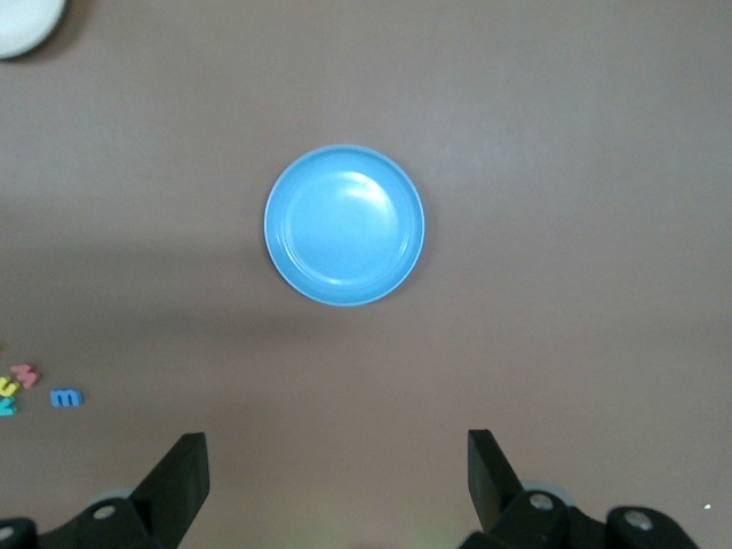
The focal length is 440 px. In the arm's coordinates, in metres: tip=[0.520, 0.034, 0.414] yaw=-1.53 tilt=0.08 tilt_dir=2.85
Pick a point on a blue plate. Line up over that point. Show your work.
Blue plate: pixel (344, 214)
Where the gripper would land: (364, 262)
Error right in the image ≈ -0.024 m
Error up in the image ≈ 0.062 m
Image right, in the arm's axes = (cos(yaw), sin(yaw)) = (cos(-1.53), sin(-1.53)) = (0.041, -0.999)
Image up, in the arm's axes = (-sin(yaw), cos(yaw)) = (0.999, 0.041)
Move = error right × image right + error up × image up = -0.024 × (0.041, -0.999) + 0.062 × (0.999, 0.041) = (0.061, 0.027) m
Target = tip + move = (0.520, 0.034) + (0.061, 0.027) = (0.581, 0.061) m
Distance to move = √(0.061² + 0.027²) = 0.067 m
Lined up to begin with (within 0.02 m)? 0.067 ≥ 0.02, so no
